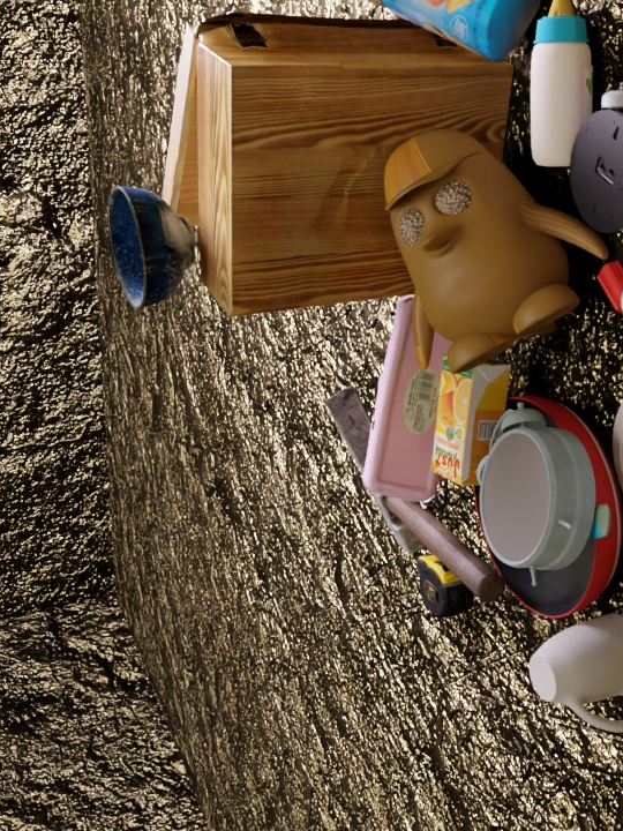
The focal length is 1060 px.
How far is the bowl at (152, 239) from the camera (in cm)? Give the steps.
Endpoints: (139, 188), (139, 308)
True size ~ 11.5 cm
Size in pixels = 308 - 188 = 120 px
Distance = focal length * true size / size in pixels = 1060 * 11.5 / 120 = 101.6 cm
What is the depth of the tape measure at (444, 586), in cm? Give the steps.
Endpoints: (415, 558), (464, 610)
True size ~ 8.4 cm
Size in pixels = sqrt((464 - 415)**2 + (610 - 558)**2) = 71 px
Distance = focal length * true size / size in pixels = 1060 * 8.4 / 71 = 125.4 cm
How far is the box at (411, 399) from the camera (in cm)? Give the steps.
Endpoints: (412, 298), (380, 496)
True size ~ 20.6 cm
Size in pixels = sqrt((412 - 380)**2 + (496 - 298)**2) = 201 px
Distance = focal length * true size / size in pixels = 1060 * 20.6 / 201 = 108.6 cm
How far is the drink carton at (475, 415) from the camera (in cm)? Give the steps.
Endpoints: (481, 364), (466, 486)
True size ~ 11.6 cm
Size in pixels = sqrt((481 - 466)**2 + (486 - 364)**2) = 123 px
Distance = focal length * true size / size in pixels = 1060 * 11.6 / 123 = 100.0 cm
